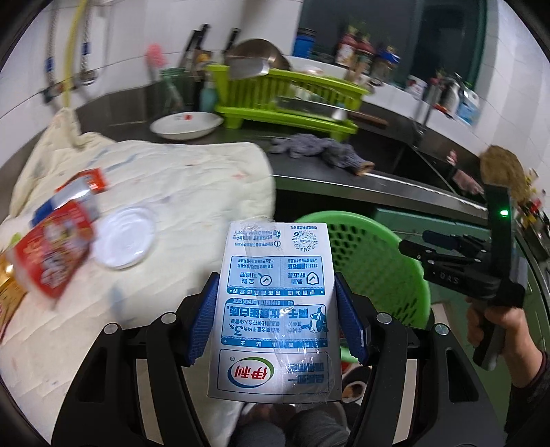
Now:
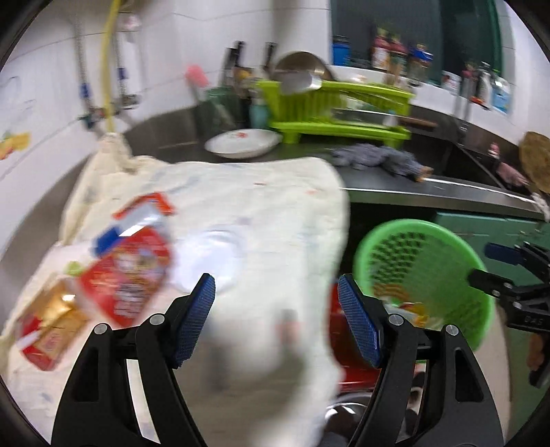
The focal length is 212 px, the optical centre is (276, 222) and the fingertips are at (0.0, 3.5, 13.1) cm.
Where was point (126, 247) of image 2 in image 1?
[54, 219]
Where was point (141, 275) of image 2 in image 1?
[64, 246]
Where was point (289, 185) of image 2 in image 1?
[218, 168]
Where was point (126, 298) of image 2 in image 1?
[51, 268]
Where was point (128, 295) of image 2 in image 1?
[53, 265]
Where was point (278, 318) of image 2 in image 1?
[180, 296]
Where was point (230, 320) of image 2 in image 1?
[136, 293]
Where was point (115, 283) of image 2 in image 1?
[42, 253]
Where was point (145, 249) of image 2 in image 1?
[69, 221]
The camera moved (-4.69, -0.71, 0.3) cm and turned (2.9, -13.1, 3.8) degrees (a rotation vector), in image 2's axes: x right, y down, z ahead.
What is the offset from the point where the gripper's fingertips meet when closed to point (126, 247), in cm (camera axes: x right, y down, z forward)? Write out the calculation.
In image 1: (54, 219)
Lens distortion: too large to triangulate
Estimated depth ≈ 17.0 cm
Right of the camera ≈ -14.9 cm
Down from the camera ≈ 2.5 cm
Offset = (right, down, depth) - fingertips = (-14.9, 2.5, 17.0) - (0.0, 3.5, 13.1) = (-14.9, -1.0, 3.9) cm
Between the fingers? no
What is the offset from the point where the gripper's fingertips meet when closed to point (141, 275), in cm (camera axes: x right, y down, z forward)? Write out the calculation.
In image 1: (64, 246)
Lens distortion: too large to triangulate
Estimated depth ≈ 16.9 cm
Right of the camera ≈ -13.0 cm
Down from the camera ≈ 5.2 cm
Offset = (right, down, depth) - fingertips = (-13.0, 5.2, 16.9) - (0.0, 3.5, 13.1) = (-13.0, 1.7, 3.8) cm
Between the fingers? no
